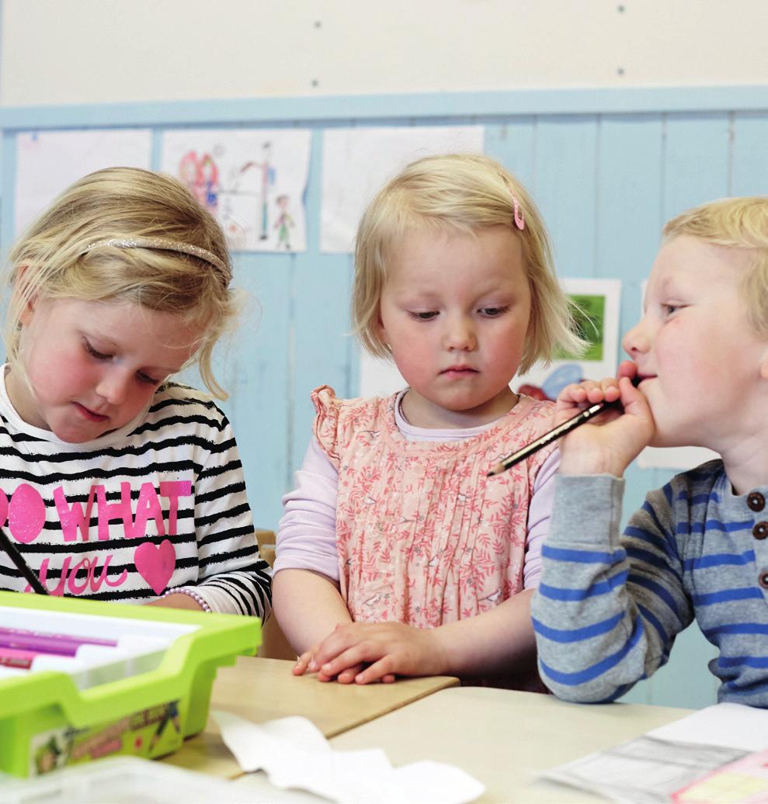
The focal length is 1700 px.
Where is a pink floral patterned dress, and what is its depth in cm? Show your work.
Location: (428, 511)
Edge pixels: (326, 386), (493, 605)
Apparent span = sqrt((493 - 326)**2 + (605 - 386)**2) = 275 px
Actual span ~ 26.3 cm
Distance from the camera = focal length * actual span / apparent span = 1700 * 26.3 / 275 = 162.6 cm
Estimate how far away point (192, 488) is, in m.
1.694
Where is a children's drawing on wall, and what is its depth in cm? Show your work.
Location: (375, 168)
Edge pixels: (321, 209), (481, 126)
Apparent span = sqrt((481 - 321)**2 + (209 - 126)**2) = 180 px
Actual span ~ 27.1 cm
Distance from the camera = focal length * actual span / apparent span = 1700 * 27.1 / 180 = 255.9 cm
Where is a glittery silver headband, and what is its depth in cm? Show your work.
Location: (161, 247)
Edge pixels: (88, 245), (227, 268)
Apparent span = sqrt((227 - 88)**2 + (268 - 245)**2) = 141 px
Actual span ~ 13.3 cm
Distance from the camera = focal length * actual span / apparent span = 1700 * 13.3 / 141 = 160.4 cm
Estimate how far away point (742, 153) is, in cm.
236.0
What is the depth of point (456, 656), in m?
1.467
